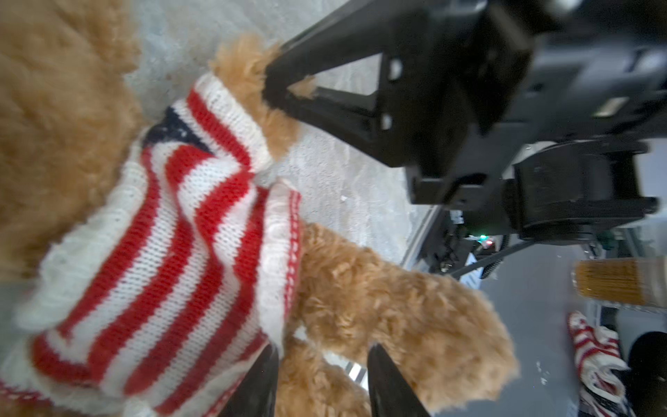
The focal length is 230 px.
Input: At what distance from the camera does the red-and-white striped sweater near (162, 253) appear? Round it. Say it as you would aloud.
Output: nine centimetres
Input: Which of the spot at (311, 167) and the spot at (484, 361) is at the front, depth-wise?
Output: the spot at (484, 361)
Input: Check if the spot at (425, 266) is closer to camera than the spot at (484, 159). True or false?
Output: false
